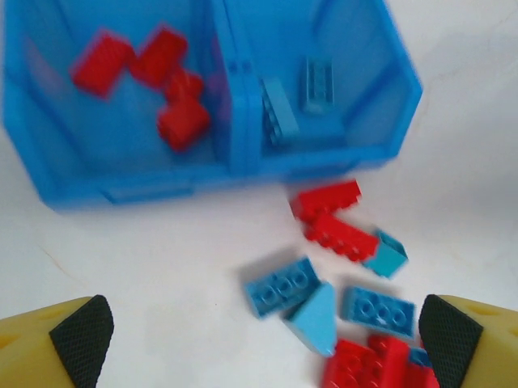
Prompt: If the small blue brick at (382,313) moves to the left, does it get farther from the gripper?
Response: no

Prompt: Pretend the robot grabs the red square plastic brick at (95,73) and brings it to the small blue brick at (382,313). Does the gripper carry it left or right in the frame?
Response: right

Prompt: Judging by the image, which way, down or up, should the small blue brick at (382,313) go to reach the red square plastic brick at (95,73)?
Response: up

Prompt: Would a 0.2m forward shift leave the gripper's fingertips beyond the small blue brick at (382,313)?
Response: yes

Prompt: Does pushing the gripper 0.1m ahead make its fingertips undershoot the red square plastic brick at (95,73)?
Response: yes

